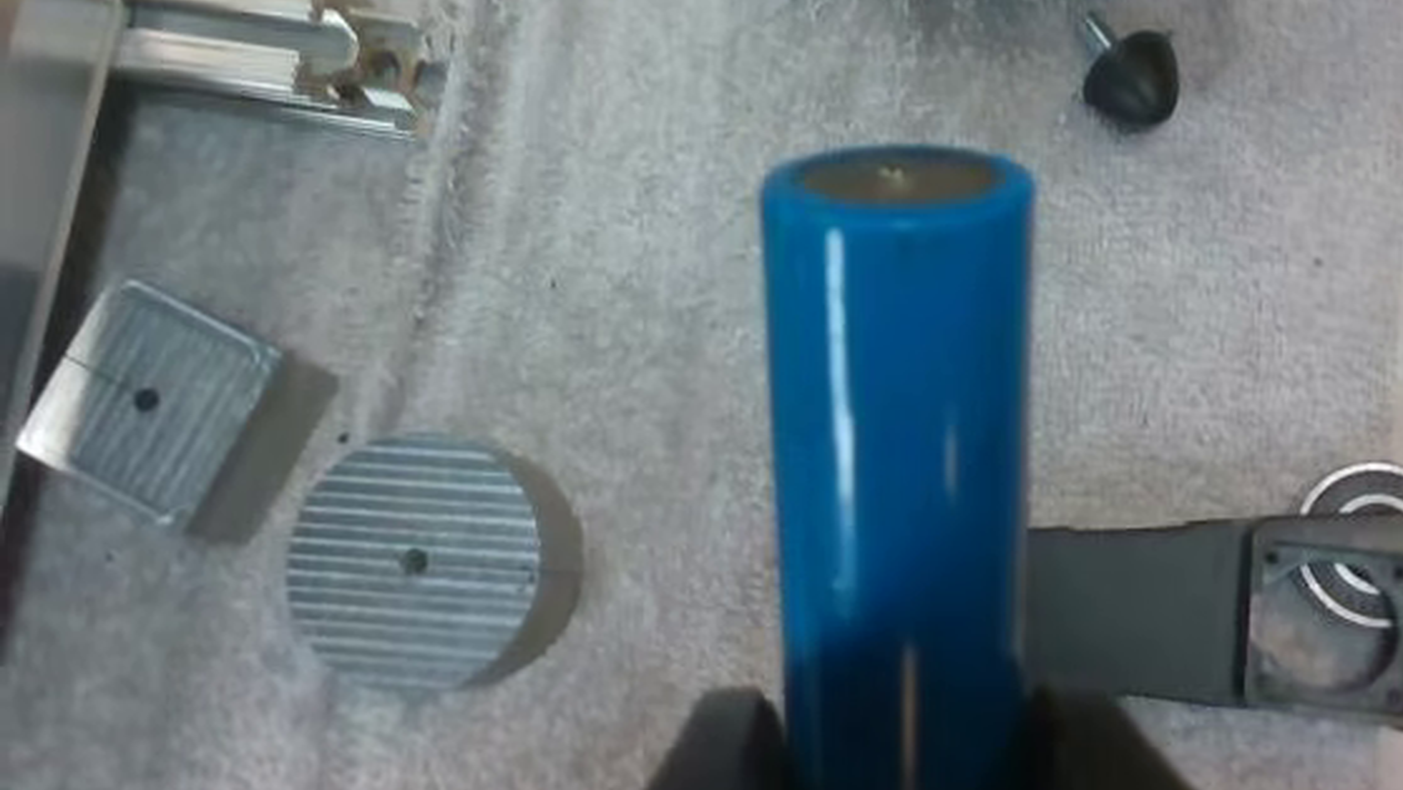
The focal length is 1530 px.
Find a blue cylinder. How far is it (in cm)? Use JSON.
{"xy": [896, 247], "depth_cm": 7.7}
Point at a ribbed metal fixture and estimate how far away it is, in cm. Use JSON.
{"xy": [416, 574], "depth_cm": 28.7}
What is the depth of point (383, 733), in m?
0.31
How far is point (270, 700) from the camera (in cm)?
31.4
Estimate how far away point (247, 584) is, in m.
0.32
